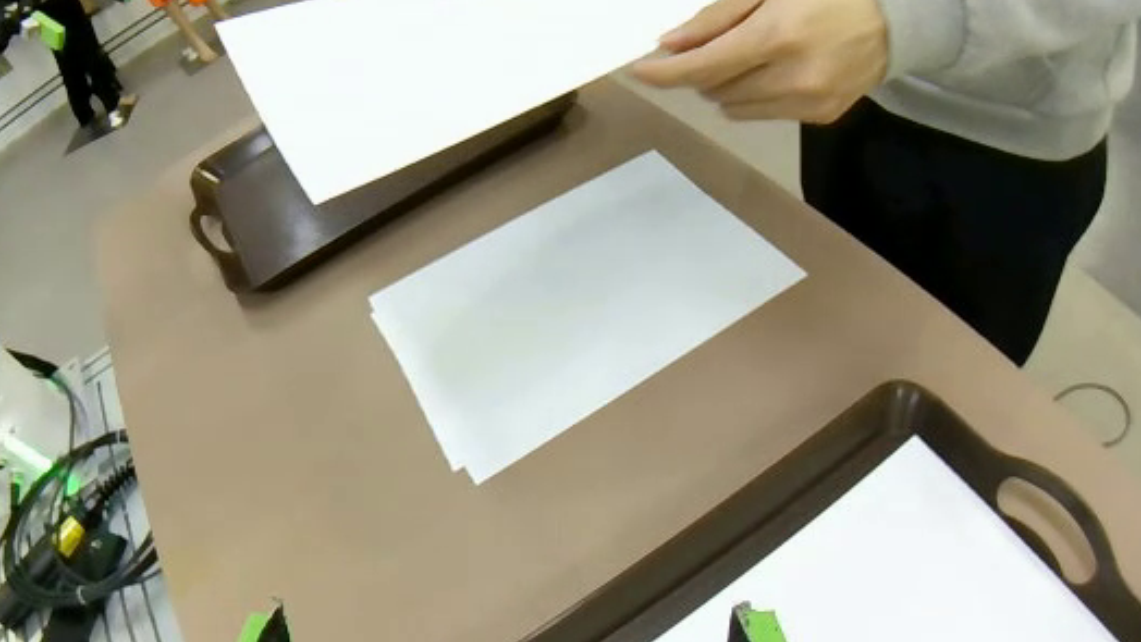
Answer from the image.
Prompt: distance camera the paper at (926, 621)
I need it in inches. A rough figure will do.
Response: 16

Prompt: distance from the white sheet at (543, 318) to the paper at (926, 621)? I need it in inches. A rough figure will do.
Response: 14

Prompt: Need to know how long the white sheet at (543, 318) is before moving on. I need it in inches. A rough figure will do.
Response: 12

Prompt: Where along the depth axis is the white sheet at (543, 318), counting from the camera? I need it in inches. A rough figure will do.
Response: 24

